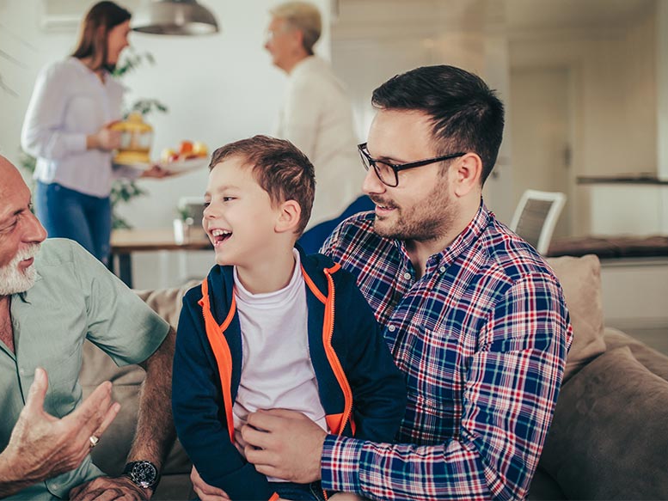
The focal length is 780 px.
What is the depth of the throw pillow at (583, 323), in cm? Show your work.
Endpoints: (552, 257), (569, 377)
Actual span ~ 31.2 cm
Span in pixels = sqrt((569 - 552)**2 + (377 - 257)**2) = 121 px
Depth = focal length * actual span / span in pixels = 780 * 31.2 / 121 = 201.1 cm
